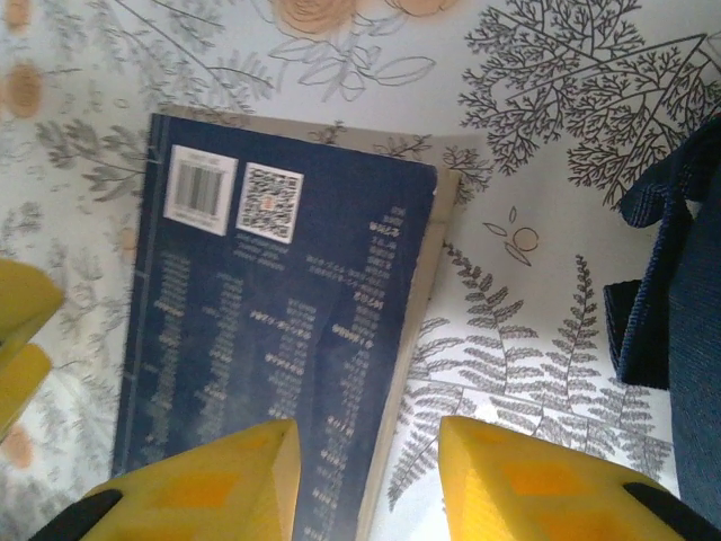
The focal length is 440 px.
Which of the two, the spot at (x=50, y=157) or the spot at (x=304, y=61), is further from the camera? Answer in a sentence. Of the pair the spot at (x=50, y=157) and the spot at (x=304, y=61), the one farther out is the spot at (x=50, y=157).
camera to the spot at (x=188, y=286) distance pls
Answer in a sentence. The picture puts the spot at (x=188, y=286) at a depth of 7.1 inches.
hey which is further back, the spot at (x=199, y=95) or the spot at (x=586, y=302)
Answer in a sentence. Of the spot at (x=199, y=95) and the spot at (x=586, y=302), the more remote from the camera is the spot at (x=199, y=95).
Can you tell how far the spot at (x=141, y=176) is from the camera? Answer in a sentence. The camera sees the spot at (x=141, y=176) at a depth of 7.8 inches.
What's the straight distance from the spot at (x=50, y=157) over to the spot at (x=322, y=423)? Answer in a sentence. Between the spot at (x=50, y=157) and the spot at (x=322, y=423), the distance is 7.6 inches.
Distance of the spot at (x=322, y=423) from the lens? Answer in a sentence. The depth at the spot at (x=322, y=423) is 6.4 inches.
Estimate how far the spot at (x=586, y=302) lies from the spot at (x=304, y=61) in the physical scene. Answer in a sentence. Between the spot at (x=304, y=61) and the spot at (x=586, y=302), the distance is 5.0 inches.
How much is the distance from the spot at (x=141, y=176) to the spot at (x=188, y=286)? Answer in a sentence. The distance of the spot at (x=141, y=176) from the spot at (x=188, y=286) is about 2.3 inches.
